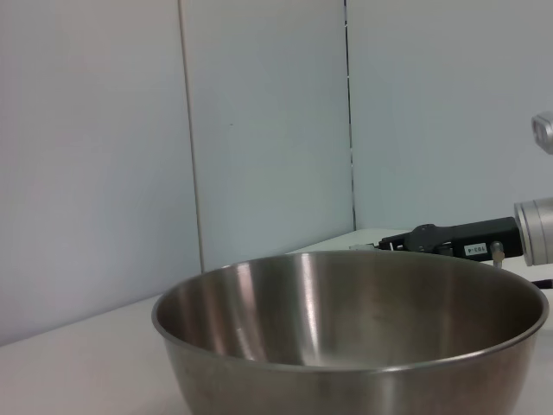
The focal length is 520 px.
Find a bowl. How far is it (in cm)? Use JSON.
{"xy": [346, 338], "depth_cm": 40.4}
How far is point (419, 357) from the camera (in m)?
0.378
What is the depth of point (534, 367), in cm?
39.5
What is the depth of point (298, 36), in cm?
82.3
